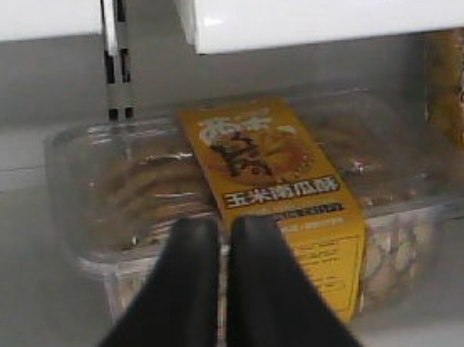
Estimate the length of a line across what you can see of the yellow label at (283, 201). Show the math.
Actual span: about 15.1 cm
Endpoints: (218, 108), (356, 306)
Span in pixels = sqrt((356 - 218)^2 + (306 - 108)^2) = 241 px
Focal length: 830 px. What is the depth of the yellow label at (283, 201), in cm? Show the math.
Depth = focal length * actual span / span in pixels = 830 * 15.1 / 241 = 52.0 cm
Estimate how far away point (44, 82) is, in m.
0.61
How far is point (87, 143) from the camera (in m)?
0.53
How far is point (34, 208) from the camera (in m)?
0.61
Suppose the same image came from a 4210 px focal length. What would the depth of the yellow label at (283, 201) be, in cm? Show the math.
Depth = focal length * actual span / span in pixels = 4210 * 15.1 / 241 = 263.8 cm
